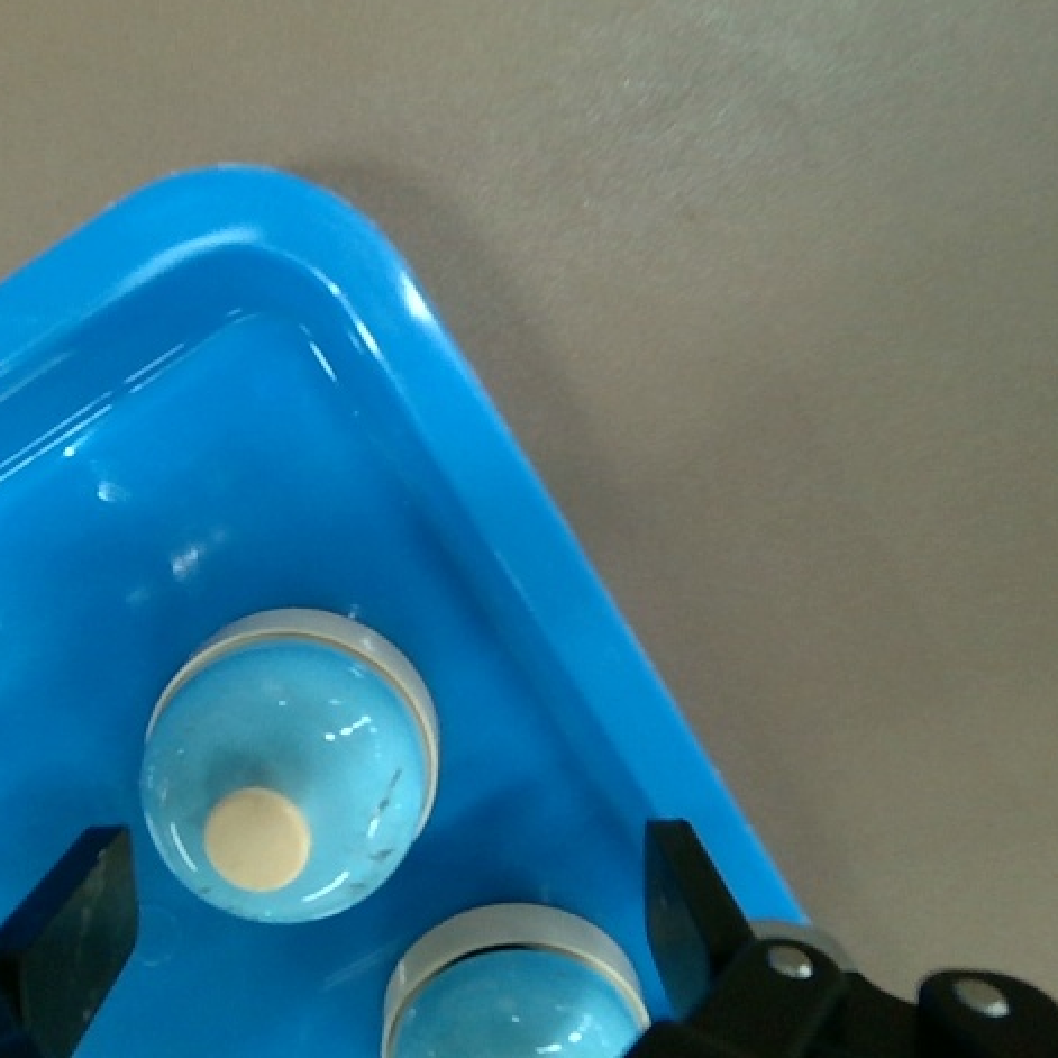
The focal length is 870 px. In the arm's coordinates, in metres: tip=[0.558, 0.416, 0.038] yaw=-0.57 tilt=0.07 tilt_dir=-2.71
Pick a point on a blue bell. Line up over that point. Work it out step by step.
Blue bell: at (295, 760)
Going straight down, the gripper lands at: (391, 819)
Error right in the image ≈ -0.018 m
Error up in the image ≈ 0.015 m
Image right, in the arm's axes = (cos(yaw), sin(yaw)) = (cos(-0.57), sin(-0.57)) = (0.842, -0.540)
Image up, in the arm's axes = (-sin(yaw), cos(yaw)) = (0.540, 0.842)
Move = error right × image right + error up × image up = -0.018 × (0.842, -0.540) + 0.015 × (0.540, 0.842) = (-0.007, 0.022) m
New position = tip + move = (0.558, 0.416) + (-0.007, 0.022) = (0.551, 0.438) m
Length of the move = √((-0.007)² + 0.022²) = 0.023 m
Lined up before moving (within 0.02 m)? 0.023 ≥ 0.02, so no
